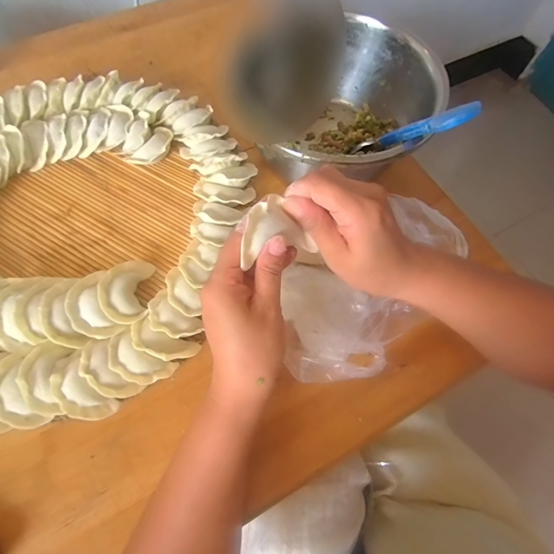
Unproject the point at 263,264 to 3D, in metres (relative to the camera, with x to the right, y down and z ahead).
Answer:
(-0.009, -0.008, 0.222)

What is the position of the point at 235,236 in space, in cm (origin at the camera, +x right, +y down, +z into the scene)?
(-2.8, -2.8, 22.3)

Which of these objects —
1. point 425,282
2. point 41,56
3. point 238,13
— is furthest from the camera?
point 238,13

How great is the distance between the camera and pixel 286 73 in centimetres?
40.2

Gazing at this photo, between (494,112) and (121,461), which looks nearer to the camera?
(121,461)

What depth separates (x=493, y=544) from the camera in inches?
13.38

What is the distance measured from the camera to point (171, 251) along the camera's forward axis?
13.26 inches

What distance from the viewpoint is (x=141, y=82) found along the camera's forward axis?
1.311 ft

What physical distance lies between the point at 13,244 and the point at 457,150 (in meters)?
1.81

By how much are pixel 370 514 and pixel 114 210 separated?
0.47 meters

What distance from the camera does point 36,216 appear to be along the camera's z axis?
1.154 ft

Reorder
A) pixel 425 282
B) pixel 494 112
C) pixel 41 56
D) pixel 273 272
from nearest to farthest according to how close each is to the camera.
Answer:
pixel 273 272
pixel 425 282
pixel 41 56
pixel 494 112

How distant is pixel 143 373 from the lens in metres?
0.28

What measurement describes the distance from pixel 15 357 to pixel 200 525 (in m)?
0.21

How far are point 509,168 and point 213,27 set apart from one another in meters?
1.57

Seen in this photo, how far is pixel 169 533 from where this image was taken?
0.661 ft

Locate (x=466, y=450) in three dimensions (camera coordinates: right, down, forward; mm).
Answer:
(257, 235, 440)

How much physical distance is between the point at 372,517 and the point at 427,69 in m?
0.51

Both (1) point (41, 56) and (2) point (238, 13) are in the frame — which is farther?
(2) point (238, 13)

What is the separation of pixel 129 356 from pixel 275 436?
0.14 m

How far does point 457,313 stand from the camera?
256 millimetres

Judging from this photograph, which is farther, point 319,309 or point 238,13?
point 238,13

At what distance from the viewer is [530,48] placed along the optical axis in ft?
4.07
